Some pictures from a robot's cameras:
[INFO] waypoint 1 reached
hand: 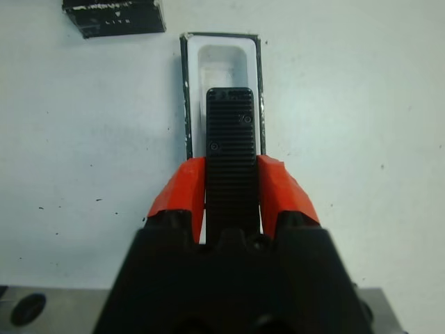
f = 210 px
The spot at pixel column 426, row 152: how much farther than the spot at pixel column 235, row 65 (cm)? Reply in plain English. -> The spot at pixel column 426, row 152 is farther by 2.8 cm.
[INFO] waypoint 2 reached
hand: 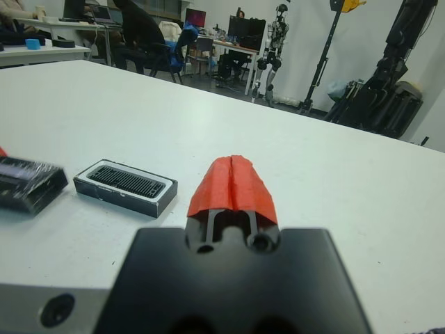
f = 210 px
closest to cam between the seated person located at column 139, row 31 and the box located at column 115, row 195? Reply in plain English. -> The box is closer.
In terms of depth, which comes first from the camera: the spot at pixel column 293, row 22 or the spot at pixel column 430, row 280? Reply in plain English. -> It looks like the spot at pixel column 430, row 280 is nearer.
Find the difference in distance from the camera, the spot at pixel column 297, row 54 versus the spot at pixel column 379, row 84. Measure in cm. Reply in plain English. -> Something like 124.4 cm.
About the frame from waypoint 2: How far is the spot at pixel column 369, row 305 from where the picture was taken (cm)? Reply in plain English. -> It's 18.9 cm away.
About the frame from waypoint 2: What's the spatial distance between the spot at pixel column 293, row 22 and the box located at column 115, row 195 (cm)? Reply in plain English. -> Roughly 348.6 cm.
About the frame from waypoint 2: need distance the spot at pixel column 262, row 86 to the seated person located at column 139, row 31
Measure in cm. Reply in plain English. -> The distance is about 180.9 cm.
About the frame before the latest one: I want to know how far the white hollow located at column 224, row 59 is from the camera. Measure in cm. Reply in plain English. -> Looks like 13.7 cm.
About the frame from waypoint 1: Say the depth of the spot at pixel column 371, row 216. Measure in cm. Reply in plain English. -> It's 16.2 cm away.
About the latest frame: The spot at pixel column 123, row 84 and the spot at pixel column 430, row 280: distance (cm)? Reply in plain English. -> Looks like 78.0 cm.
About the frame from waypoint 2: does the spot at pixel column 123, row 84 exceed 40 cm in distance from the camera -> Yes
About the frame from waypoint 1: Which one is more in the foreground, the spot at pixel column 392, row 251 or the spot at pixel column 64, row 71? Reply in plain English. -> The spot at pixel column 64, row 71 is nearer the lens.
